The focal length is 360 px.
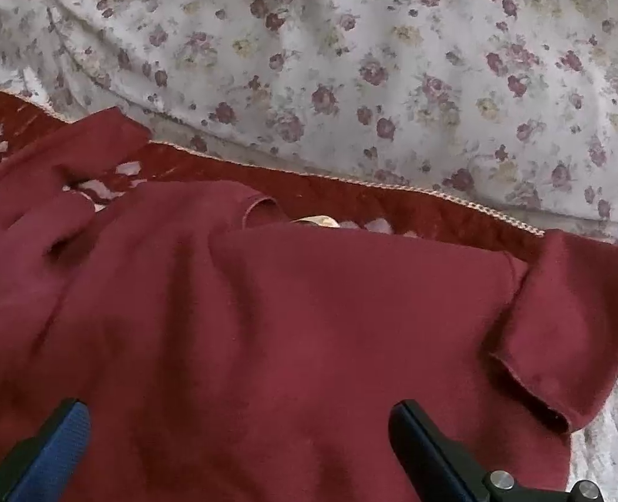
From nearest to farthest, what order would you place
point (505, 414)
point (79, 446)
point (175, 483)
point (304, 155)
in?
1. point (79, 446)
2. point (175, 483)
3. point (505, 414)
4. point (304, 155)

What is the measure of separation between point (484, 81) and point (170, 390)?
0.38 metres

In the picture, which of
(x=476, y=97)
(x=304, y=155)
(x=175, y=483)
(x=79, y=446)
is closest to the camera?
(x=79, y=446)

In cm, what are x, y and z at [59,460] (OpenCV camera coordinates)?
(-6.4, 5.5, 6.6)

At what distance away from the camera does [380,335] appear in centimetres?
18.4

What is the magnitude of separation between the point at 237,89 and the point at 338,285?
27.3cm

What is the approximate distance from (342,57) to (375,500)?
0.36 meters

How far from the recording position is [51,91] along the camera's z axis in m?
0.41

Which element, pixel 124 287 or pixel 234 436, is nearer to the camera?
pixel 234 436

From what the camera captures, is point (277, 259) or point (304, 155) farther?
point (304, 155)

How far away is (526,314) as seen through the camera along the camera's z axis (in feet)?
0.63

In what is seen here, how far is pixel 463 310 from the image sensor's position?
19.5cm

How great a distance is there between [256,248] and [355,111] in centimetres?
21.3

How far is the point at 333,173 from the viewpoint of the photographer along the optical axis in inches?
15.00

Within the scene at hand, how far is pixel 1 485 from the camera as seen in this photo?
4.4 centimetres

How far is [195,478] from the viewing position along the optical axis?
13.4cm

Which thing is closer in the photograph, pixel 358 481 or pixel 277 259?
pixel 358 481

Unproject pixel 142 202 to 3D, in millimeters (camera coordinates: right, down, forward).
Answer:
(-124, -40, 253)

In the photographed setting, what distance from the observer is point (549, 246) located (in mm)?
216

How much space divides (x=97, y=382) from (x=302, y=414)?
0.11m

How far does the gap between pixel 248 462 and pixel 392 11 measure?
399 mm

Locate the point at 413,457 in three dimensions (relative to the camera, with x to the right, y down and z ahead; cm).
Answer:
(3.2, 5.5, 8.6)

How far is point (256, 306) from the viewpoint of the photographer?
18.6cm
